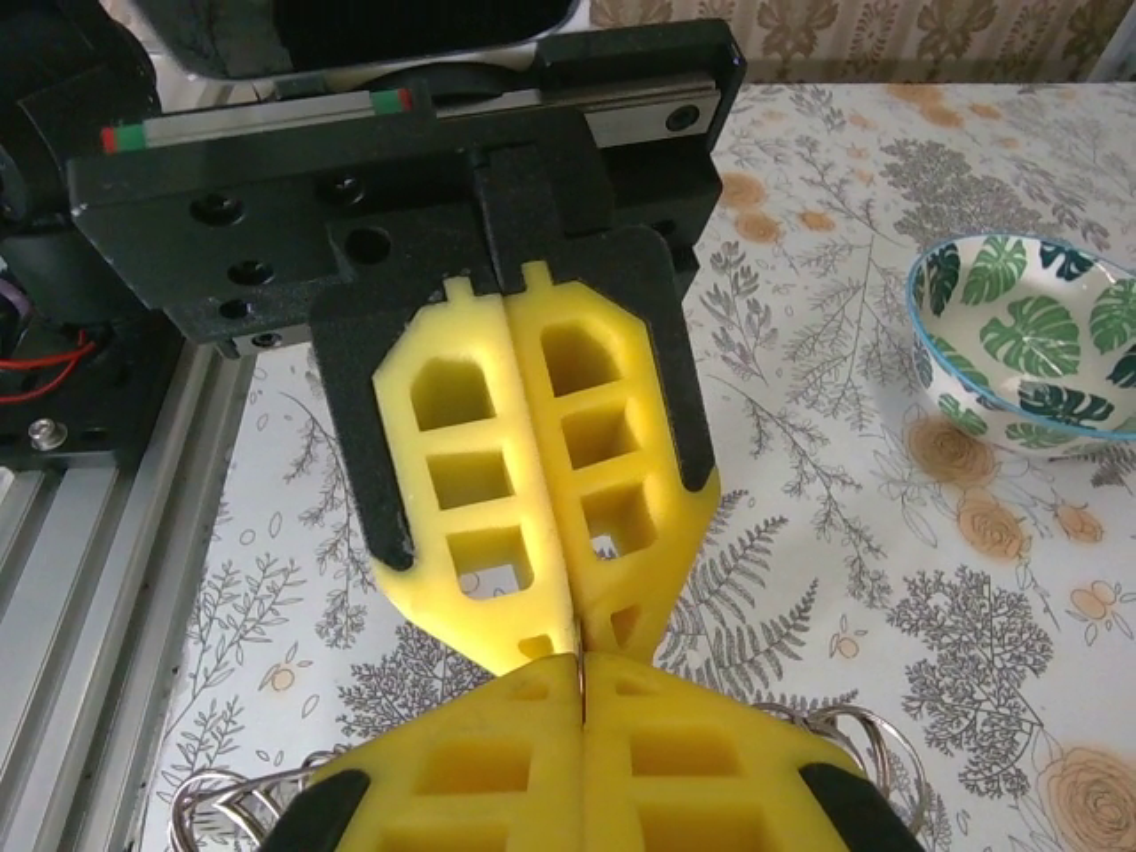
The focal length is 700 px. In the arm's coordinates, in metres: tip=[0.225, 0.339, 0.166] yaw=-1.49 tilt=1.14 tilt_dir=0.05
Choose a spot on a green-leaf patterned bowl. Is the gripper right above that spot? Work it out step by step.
Green-leaf patterned bowl: at (1023, 320)
Going straight down, the gripper lands: below the picture
Gap right in the picture ≈ 0.231 m
Gap up in the picture ≈ 0.221 m
Picture right, in the arm's axes = (cos(yaw), sin(yaw)) = (cos(-1.49), sin(-1.49)) = (0.081, -0.997)
Picture up, in the arm's axes = (-sin(yaw), cos(yaw)) = (0.997, 0.081)
Move = gap right * picture right + gap up * picture up = 0.231 * (0.081, -0.997) + 0.221 * (0.997, 0.081) = (0.239, -0.212) m
Goal = tip + move = (0.225, 0.339) + (0.239, -0.212) = (0.464, 0.127) m
Distance to move = sqrt(0.239^2 + (-0.212)^2) = 0.319 m
Lined up (within 0.02 m)? 0.319 >= 0.02, so no
